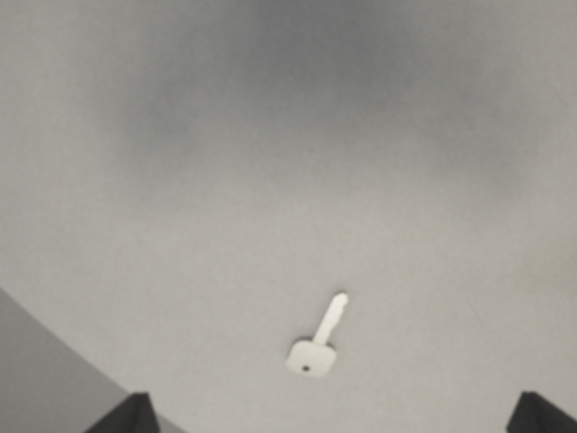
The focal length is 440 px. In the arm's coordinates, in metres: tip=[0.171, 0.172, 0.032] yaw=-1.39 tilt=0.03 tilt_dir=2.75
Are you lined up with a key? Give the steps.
Key: at (317, 345)
Where the gripper would land: (332, 273)
Gap right in the image ~ -0.006 m
Gap up in the image ~ -0.037 m
Image right, in the arm's axes = (cos(yaw), sin(yaw)) = (cos(-1.39), sin(-1.39)) = (0.180, -0.984)
Image up, in the arm's axes = (-sin(yaw), cos(yaw)) = (0.984, 0.180)
Move = gap right * image right + gap up * image up = -0.006 * (0.180, -0.984) + (-0.037) * (0.984, 0.180) = (-0.037, -0.001) m
Goal = tip + move = (0.171, 0.172) + (-0.037, -0.001) = (0.134, 0.171) m
Length of the move = sqrt((-0.037)**2 + (-0.001)**2) = 0.037 m
Lined up (within 0.02 m)? 0.037 >= 0.02, so no
